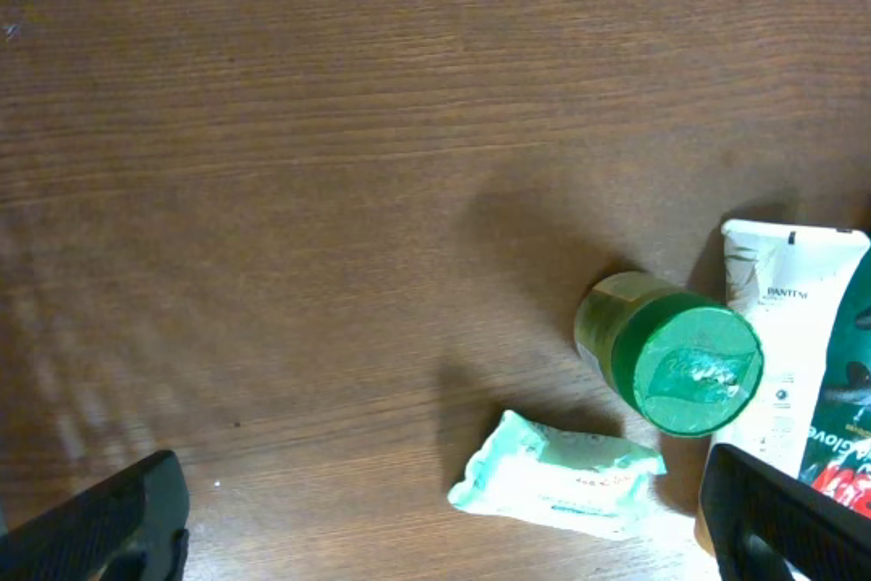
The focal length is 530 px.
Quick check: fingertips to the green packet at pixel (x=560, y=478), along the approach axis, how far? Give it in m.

0.151

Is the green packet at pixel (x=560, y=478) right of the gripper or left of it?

right

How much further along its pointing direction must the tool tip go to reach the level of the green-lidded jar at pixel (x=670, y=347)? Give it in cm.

13.3

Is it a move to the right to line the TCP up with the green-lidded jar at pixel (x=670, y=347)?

yes

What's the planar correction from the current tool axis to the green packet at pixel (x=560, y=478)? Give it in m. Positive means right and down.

(0.065, 0.156)

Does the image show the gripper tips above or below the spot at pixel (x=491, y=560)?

above

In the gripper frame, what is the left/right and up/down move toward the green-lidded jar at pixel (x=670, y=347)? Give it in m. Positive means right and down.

(0.102, 0.056)

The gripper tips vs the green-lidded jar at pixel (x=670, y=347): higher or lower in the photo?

lower

